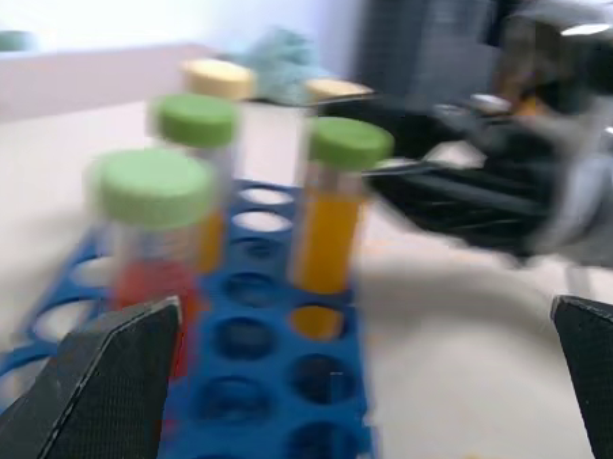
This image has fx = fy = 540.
<question>How wide does the green cap @ column 347, row 144 measure? No need to be exact.</question>
<answer>roughly 3 cm</answer>
